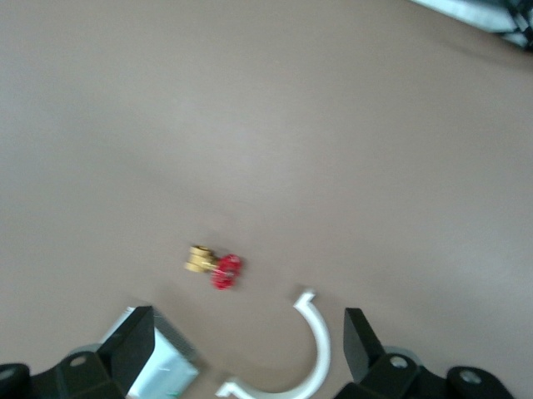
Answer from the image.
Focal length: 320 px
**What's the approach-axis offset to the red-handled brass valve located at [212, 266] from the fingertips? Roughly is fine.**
About 0.29 m.

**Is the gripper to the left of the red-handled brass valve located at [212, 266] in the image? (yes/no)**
no

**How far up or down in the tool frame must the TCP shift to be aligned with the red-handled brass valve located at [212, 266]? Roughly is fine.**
Down by 0.05 m.

